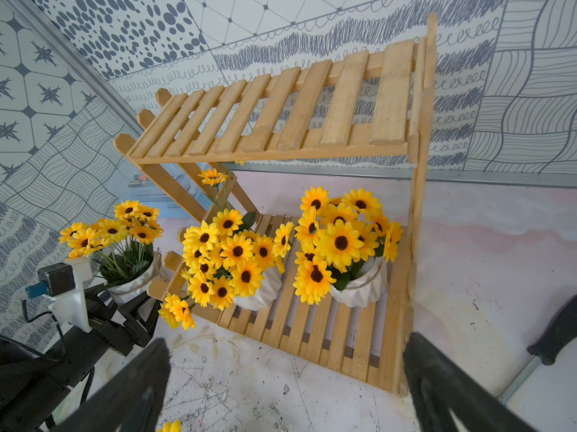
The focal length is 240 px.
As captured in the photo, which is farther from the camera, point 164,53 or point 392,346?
point 164,53

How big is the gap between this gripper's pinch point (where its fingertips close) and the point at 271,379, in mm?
311

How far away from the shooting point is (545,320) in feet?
0.944

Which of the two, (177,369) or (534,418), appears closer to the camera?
(534,418)

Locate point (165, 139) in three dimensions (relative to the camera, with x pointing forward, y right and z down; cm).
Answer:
(24.7, -12.8, -7.4)

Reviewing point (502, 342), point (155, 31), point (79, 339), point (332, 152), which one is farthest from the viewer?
point (155, 31)

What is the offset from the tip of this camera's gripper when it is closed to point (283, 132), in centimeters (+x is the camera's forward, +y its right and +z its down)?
(8.3, -0.3, -10.7)

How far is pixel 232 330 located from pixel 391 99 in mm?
377

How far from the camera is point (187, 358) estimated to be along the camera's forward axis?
418 millimetres

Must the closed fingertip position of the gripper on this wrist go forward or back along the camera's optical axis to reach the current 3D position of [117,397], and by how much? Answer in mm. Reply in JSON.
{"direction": "back", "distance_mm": 28}

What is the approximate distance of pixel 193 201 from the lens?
0.347 meters

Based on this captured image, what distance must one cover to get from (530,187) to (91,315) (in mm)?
661

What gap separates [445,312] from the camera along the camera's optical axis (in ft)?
1.064

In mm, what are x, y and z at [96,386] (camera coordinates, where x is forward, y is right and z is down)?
(450, -360, 299)

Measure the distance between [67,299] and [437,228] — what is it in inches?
20.71

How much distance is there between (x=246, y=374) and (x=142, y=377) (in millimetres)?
339

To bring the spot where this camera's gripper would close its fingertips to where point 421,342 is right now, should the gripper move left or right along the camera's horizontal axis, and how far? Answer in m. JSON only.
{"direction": "right", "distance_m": 0.048}

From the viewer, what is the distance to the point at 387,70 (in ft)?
0.564

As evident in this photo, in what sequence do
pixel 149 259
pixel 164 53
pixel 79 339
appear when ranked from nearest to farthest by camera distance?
pixel 79 339 < pixel 149 259 < pixel 164 53

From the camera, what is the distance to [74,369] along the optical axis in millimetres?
306

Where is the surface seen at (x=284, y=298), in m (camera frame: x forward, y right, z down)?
(0.389, -0.007, 0.123)

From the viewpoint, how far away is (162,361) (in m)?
0.092

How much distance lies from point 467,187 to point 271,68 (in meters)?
0.377

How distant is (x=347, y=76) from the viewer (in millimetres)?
187

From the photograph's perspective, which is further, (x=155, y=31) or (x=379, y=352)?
(x=155, y=31)

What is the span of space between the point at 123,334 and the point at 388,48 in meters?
0.449

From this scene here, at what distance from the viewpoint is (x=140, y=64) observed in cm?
51.9
